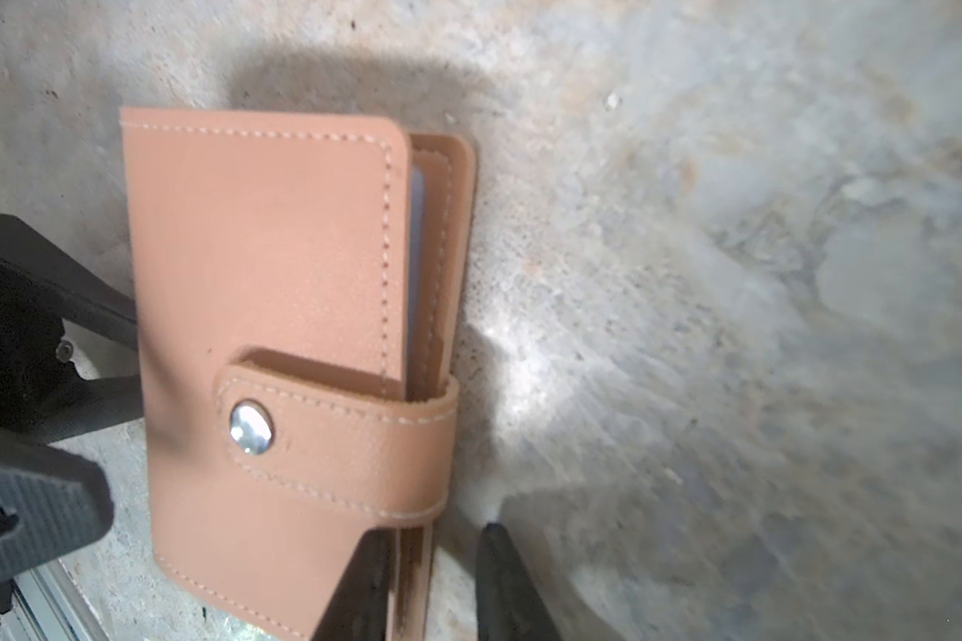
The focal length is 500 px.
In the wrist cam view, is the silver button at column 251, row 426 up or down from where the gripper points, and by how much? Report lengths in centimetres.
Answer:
Up 2.3 centimeters.
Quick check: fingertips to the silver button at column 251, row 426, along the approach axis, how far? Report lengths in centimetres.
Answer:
0.8 centimeters.
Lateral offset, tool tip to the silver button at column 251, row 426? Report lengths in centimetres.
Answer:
Left 3.0 centimeters.
